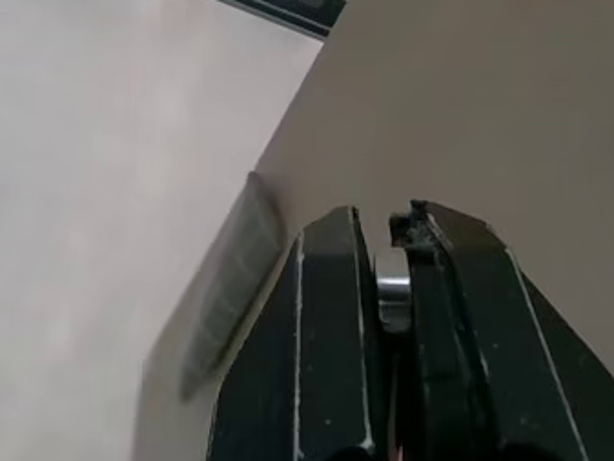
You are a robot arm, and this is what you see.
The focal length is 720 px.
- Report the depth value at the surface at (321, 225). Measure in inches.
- roughly 3.4 in
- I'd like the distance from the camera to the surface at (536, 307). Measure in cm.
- roughly 7.2 cm
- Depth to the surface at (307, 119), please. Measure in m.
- roughly 0.687 m
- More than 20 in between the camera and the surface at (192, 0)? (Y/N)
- Y
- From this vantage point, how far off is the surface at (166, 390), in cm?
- roughly 87.5 cm
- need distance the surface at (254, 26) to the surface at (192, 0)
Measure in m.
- roughly 0.084 m
